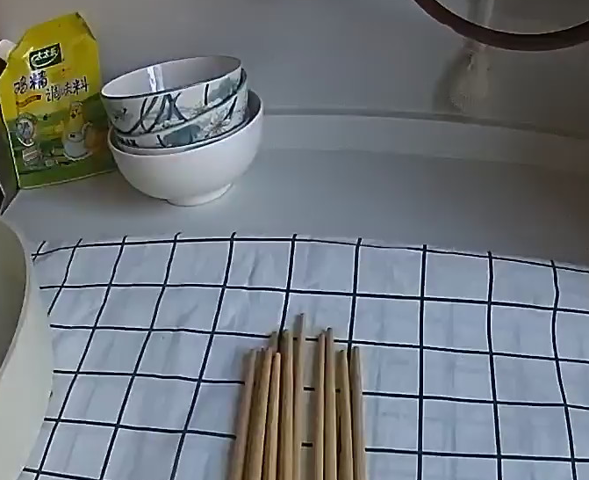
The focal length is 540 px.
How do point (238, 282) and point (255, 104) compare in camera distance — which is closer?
point (238, 282)

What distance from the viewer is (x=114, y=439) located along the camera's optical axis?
12.18 inches

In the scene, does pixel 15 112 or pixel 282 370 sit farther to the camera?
pixel 15 112

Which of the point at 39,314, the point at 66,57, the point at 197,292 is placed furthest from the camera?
the point at 66,57

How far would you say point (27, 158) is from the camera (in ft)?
1.79

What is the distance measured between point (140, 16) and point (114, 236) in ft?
0.71

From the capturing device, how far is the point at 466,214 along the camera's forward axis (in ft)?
1.49

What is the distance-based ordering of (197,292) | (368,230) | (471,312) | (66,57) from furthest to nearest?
(66,57) → (368,230) → (197,292) → (471,312)

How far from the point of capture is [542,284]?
347 millimetres

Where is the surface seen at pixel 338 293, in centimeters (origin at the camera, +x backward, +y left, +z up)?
(-37.9, -3.1, -3.7)

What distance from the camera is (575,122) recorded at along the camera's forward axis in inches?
18.88

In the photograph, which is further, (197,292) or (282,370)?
(197,292)

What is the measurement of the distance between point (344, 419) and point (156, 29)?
1.317 feet

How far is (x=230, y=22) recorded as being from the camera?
48.0cm

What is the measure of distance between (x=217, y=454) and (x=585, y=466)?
0.22 m

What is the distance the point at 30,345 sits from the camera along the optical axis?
292 millimetres

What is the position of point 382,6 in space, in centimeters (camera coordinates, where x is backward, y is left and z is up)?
(-45.4, -7.0, 21.6)

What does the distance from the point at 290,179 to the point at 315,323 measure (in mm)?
184

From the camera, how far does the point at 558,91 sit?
0.47 metres

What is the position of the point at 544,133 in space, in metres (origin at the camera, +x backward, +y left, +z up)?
(-0.490, -0.239, 0.118)

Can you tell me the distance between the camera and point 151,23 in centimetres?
48.6

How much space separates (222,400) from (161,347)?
0.215ft

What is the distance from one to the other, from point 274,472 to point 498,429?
0.448 feet
